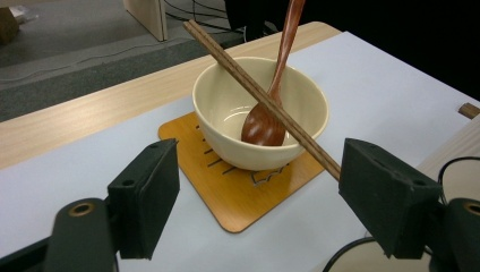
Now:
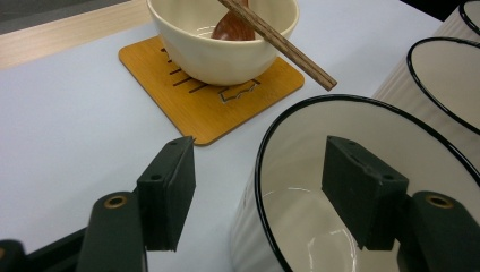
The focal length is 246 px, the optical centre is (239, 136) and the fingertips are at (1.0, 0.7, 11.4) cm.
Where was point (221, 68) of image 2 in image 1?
[255, 162]
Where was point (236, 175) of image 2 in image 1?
[269, 264]
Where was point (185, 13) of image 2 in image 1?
[220, 98]
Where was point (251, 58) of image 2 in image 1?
[281, 153]
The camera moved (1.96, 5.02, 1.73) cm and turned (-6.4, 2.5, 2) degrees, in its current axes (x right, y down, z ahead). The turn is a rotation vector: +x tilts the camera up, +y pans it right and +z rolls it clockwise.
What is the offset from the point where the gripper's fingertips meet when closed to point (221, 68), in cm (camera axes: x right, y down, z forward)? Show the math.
In image 1: (255, 162)
Lens distortion: small
With the camera's turn undone = (255, 162) rotated by (6.4, -2.5, -2) degrees = (245, 134)
Shift in y = 134 - 68 = 66 px
Pixels from centre = 134 - 136 = -2 px
Depth = (focal length * move down - pixels from centre * move ahead) / shift = (246 * 5.02 - (-2) * 1.73) / 66 = (1234.92 - (-3.46)) / 66 = 1238.38 / 66 = 18.8 cm
Right of the camera = (x - centre x) * depth / focal length = (221 - 239) * 18.8 / 246 = -1.4 cm
Down from the camera = (y - centre y) * depth / focal length = (68 - 136) * 18.8 / 246 = -5.2 cm
From the fingertips = (right, down, depth) - fingertips = (-1.4, -5.2, 18.8) - (1.0, 0.7, 11.4) = (-2.4, -5.9, 7.4) cm
Between the fingers? no
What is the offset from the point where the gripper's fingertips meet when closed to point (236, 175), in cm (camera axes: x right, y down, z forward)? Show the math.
In image 1: (269, 264)
Lens distortion: small
With the camera's turn undone = (269, 264) rotated by (6.4, -2.5, -2) degrees = (261, 230)
Shift in y = 230 - 175 = 55 px
Pixels from centre = 230 - 136 = 94 px
Depth = (focal length * move down - pixels from centre * move ahead) / shift = (246 * 5.02 - 94 * 1.73) / 55 = (1234.92 - 162.62) / 55 = 1072.3 / 55 = 19.5 cm
Right of the camera = (x - centre x) * depth / focal length = (236 - 239) * 19.5 / 246 = -0.2 cm
Down from the camera = (y - centre y) * depth / focal length = (175 - 136) * 19.5 / 246 = 3.1 cm
From the fingertips = (right, down, depth) - fingertips = (-0.2, 3.1, 19.5) - (1.0, 0.7, 11.4) = (-1.2, 2.4, 8.1) cm
Between the fingers? no
